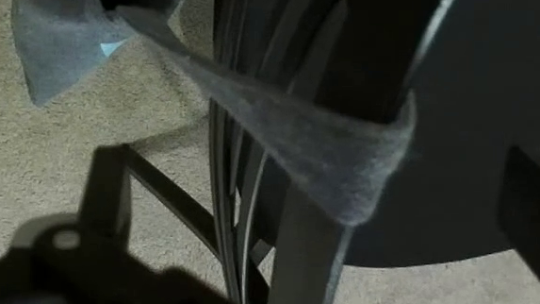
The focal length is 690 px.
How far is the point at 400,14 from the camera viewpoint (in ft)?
0.566

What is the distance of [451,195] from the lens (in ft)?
2.304

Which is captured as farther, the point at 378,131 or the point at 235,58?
the point at 235,58

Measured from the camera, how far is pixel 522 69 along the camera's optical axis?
689 millimetres

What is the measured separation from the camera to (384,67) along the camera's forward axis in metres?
0.171

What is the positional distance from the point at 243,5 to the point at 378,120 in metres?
0.216

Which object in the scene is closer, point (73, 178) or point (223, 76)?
point (223, 76)

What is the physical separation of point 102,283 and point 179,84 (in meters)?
0.996

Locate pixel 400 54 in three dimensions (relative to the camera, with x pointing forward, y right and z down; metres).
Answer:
(0.167, 0.030, -0.023)

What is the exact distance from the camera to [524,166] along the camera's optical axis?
0.160 metres

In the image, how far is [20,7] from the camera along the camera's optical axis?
526mm

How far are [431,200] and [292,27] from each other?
0.471m

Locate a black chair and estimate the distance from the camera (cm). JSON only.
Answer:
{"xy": [528, 34], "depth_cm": 68.0}

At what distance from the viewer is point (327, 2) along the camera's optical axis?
0.224 meters

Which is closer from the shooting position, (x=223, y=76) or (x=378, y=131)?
(x=378, y=131)

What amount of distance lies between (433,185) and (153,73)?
0.524 metres

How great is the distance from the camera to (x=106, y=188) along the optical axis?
0.134 meters

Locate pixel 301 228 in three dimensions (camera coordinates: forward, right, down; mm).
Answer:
(200, 8, 22)
